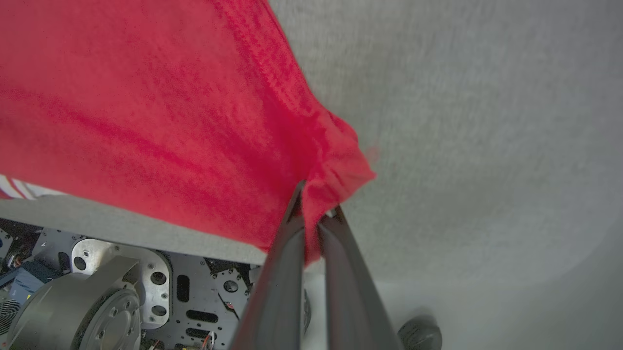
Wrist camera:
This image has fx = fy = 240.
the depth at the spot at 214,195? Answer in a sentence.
It's roughly 13.5cm from the lens.
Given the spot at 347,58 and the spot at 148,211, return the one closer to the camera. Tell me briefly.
Going with the spot at 347,58.
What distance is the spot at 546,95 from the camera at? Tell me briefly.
Close to 12.2cm.
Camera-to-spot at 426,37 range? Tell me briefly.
Approximately 11.4cm.
